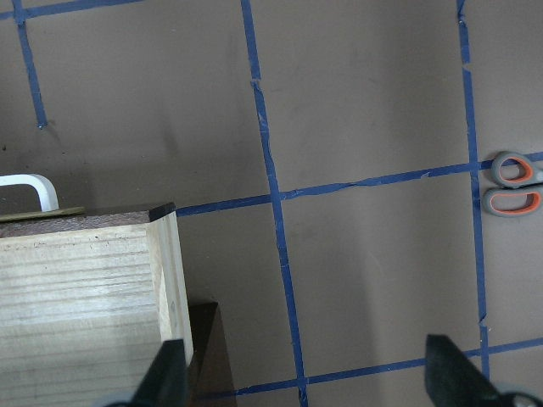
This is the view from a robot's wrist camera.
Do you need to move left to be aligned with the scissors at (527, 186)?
No.

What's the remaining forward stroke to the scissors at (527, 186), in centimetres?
About 32.2 cm.

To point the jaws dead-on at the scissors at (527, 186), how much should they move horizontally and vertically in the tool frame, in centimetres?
Right: 29.4 cm, up: 4.4 cm.

